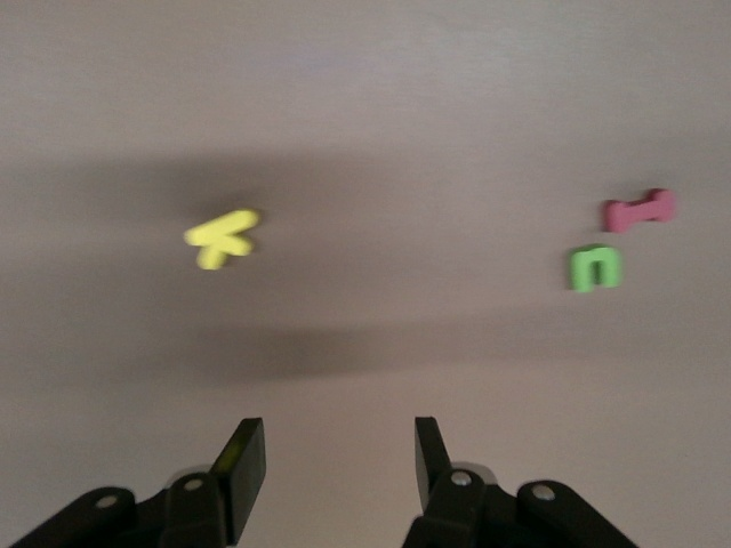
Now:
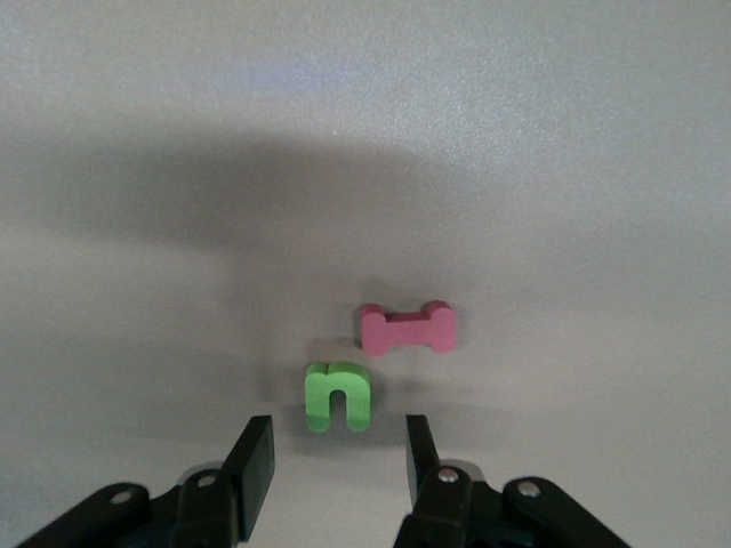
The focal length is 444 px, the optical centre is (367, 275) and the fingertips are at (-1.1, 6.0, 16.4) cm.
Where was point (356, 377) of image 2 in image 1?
[610, 249]
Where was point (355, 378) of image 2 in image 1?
[609, 250]
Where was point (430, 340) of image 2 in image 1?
[655, 216]
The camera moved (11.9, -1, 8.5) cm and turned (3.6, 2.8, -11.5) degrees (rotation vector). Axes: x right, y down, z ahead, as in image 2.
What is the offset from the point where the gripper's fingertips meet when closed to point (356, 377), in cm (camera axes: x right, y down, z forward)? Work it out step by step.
Match in image 1: (610, 249)
Lens distortion: small
Corrected for the turn = (610, 249) rotated by (-3.6, -2.8, 11.5) degrees = (581, 323)
Shift in x = 581 − 356 = 225 px
Pixels from centre = 581 − 367 = 214 px
Depth = (focal length × move right − pixels from centre × move ahead) ÷ shift = (444 × 11.9 − 214 × 8.5) ÷ 225 = (5283.6 − 1819) ÷ 225 = 3464.6 ÷ 225 = 15.4 cm
Right of the camera = (x − centre x) × depth ÷ focal length = (356 − 367) × 15.4 ÷ 444 = -0.4 cm
Down from the camera = (y − centre y) × depth ÷ focal length = (377 − 275) × 15.4 ÷ 444 = 3.5 cm
From the fingertips = (right, down, depth) − fingertips = (-0.4, 3.5, 15.4) − (-1.1, 6.0, 16.4) = (0.7, -2.5, -1.0) cm
Would closing now pinch that exact spot? no
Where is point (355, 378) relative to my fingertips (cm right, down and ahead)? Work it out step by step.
Match in image 1: (609, 250)
Lens distortion: small
Corrected for the turn = (609, 250) rotated by (-3.6, -2.8, 11.5) degrees = (579, 323)
Shift in x = 579 − 355 = 224 px
Pixels from centre = 579 − 367 = 212 px
Depth = (focal length × move right − pixels from centre × move ahead) ÷ shift = (444 × 11.9 − 212 × 8.5) ÷ 224 = (5283.6 − 1802) ÷ 224 = 3481.6 ÷ 224 = 15.5 cm
Right of the camera = (x − centre x) × depth ÷ focal length = (355 − 367) × 15.5 ÷ 444 = -0.4 cm
Down from the camera = (y − centre y) × depth ÷ focal length = (378 − 275) × 15.5 ÷ 444 = 3.6 cm
From the fingertips = (right, down, depth) − fingertips = (-0.4, 3.6, 15.5) − (-1.1, 6.0, 16.4) = (0.7, -2.4, -0.9) cm
Would closing now pinch that exact spot? no
